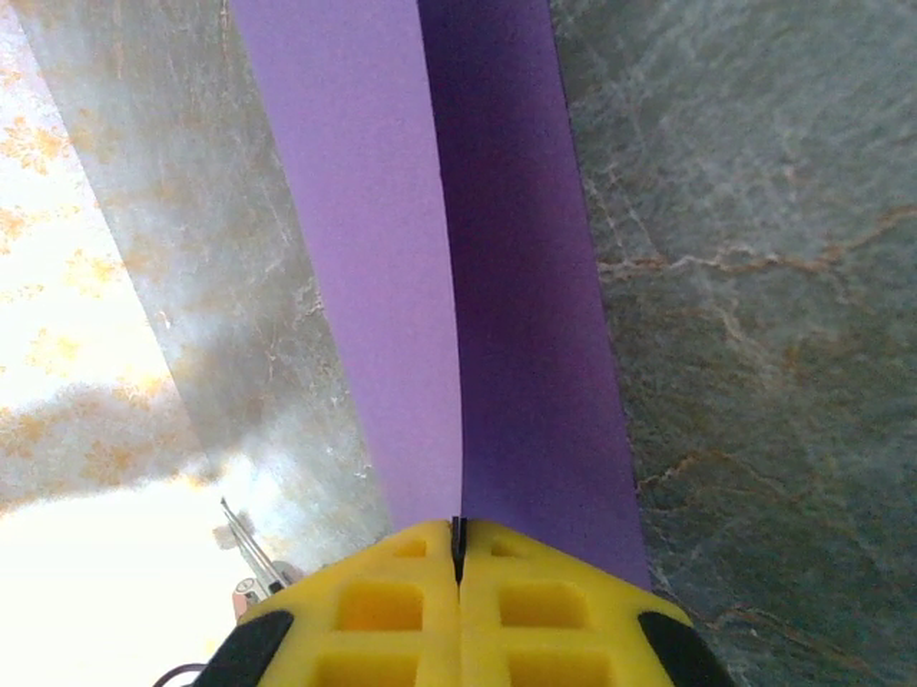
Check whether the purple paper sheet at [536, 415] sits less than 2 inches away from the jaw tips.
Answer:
yes
